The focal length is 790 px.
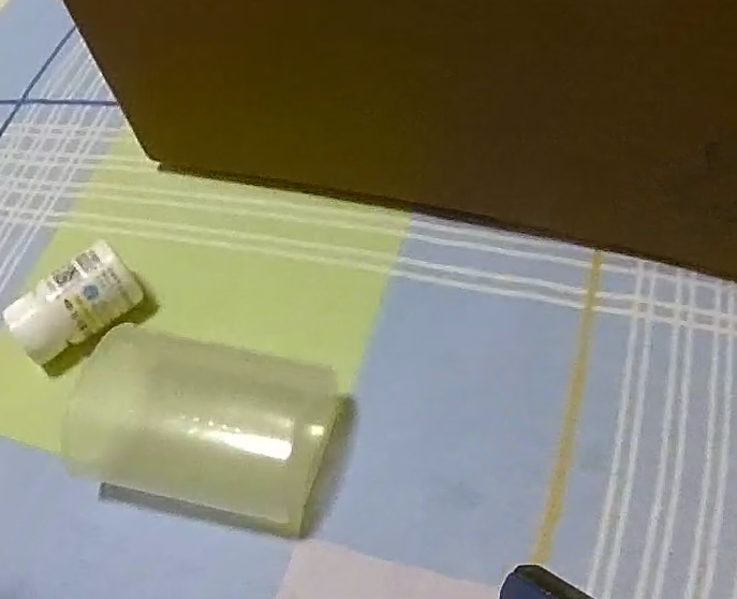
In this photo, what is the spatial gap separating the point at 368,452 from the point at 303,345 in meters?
0.05

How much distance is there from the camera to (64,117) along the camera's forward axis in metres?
0.37

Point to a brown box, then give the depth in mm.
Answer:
(562, 119), 232 mm

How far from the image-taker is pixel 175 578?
22.7 cm

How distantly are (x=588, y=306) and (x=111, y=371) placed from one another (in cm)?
15.7

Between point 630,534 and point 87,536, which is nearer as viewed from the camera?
point 630,534

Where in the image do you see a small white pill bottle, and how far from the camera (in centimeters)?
(74, 303), 26.6 centimeters

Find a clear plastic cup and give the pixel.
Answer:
(205, 428)

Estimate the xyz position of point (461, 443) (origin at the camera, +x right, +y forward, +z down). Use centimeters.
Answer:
(2.9, 24.1, 4.3)

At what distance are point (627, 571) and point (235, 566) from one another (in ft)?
0.38

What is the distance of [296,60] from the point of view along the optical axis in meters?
0.25

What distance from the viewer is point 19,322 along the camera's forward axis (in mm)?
264

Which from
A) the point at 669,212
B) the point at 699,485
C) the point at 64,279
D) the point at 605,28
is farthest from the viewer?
the point at 64,279

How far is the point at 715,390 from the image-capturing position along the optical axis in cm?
23.9

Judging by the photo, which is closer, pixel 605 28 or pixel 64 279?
pixel 605 28

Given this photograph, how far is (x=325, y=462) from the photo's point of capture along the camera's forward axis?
24.3cm

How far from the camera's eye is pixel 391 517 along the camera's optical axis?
0.755 feet

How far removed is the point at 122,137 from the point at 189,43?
106mm

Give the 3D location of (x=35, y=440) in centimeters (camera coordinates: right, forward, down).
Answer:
(-11.7, 26.2, 4.9)

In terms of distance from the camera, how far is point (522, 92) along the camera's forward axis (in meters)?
0.23
